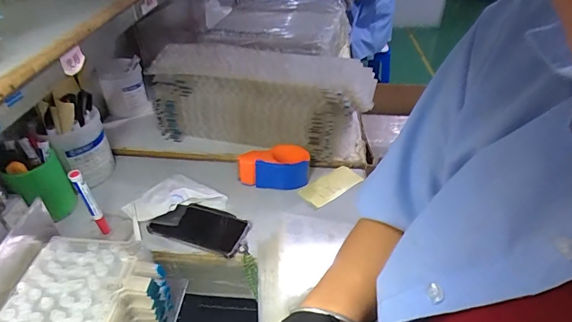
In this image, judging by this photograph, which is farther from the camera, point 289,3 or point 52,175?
point 289,3

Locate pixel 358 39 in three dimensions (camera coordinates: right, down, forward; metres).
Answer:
(0.415, -0.693, 2.166)

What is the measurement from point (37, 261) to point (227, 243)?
28.0 cm

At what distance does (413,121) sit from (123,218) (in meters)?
0.57

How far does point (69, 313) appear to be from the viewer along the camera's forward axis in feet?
1.38

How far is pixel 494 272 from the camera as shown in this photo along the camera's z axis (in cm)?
20.8

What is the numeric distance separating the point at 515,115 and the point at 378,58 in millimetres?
2238

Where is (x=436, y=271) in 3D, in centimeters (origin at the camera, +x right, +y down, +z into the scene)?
(9.3, 6.9, 23.5)

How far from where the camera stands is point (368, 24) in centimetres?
212.7

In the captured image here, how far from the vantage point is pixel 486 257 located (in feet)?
0.70

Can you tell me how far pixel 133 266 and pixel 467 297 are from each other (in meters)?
0.40

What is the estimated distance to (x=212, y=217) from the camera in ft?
2.28

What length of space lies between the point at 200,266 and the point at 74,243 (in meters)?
0.20

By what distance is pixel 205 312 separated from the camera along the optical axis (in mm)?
546

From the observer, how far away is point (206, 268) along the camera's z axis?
61.6 centimetres

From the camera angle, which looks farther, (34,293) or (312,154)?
(312,154)

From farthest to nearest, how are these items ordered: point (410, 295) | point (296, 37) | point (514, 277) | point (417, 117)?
point (296, 37) → point (417, 117) → point (410, 295) → point (514, 277)

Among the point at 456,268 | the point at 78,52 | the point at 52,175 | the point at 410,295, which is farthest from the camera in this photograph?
the point at 52,175

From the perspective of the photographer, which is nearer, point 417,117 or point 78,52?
point 417,117

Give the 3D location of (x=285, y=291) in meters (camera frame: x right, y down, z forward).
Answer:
(-0.001, 0.147, 0.429)

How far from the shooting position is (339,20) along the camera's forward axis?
116.3cm

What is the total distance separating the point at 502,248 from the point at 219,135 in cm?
71.2

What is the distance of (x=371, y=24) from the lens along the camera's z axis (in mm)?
2140
